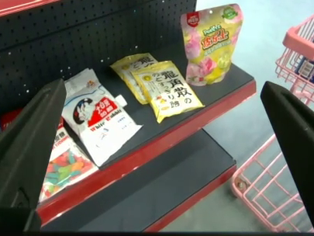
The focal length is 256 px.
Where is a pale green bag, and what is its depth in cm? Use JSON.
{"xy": [210, 33], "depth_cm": 64.2}
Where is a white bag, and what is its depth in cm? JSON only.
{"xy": [98, 115], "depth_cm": 59.6}
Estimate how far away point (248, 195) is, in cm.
96.8
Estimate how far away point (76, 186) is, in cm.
52.5
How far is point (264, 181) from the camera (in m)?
1.017
